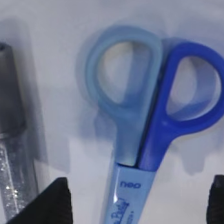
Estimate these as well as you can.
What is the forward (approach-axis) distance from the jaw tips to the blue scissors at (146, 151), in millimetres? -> 9 mm
